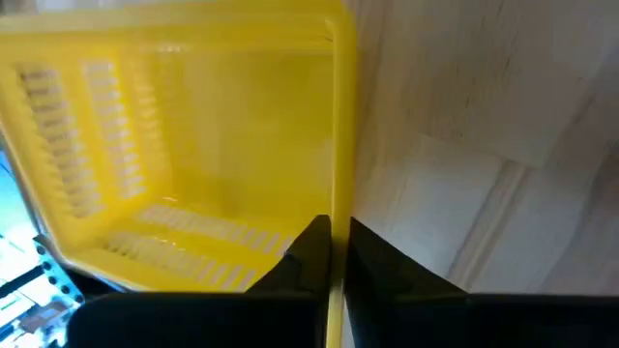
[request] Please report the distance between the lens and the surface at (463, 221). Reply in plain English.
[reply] The camera is 12.9 cm from the surface at (463, 221).
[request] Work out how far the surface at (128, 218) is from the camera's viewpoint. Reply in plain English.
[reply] Looks like 18.5 cm.
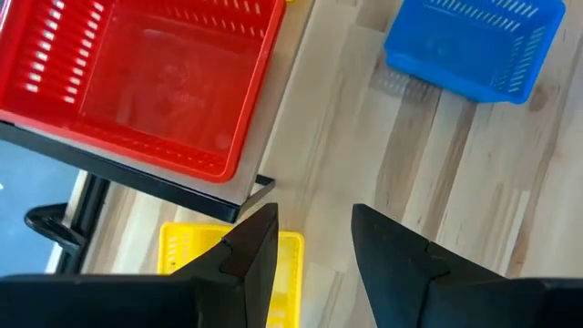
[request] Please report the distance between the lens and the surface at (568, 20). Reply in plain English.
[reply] The camera is 35.6 cm from the surface at (568, 20).
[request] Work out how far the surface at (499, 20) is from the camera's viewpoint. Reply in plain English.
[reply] Looks like 34.5 cm.
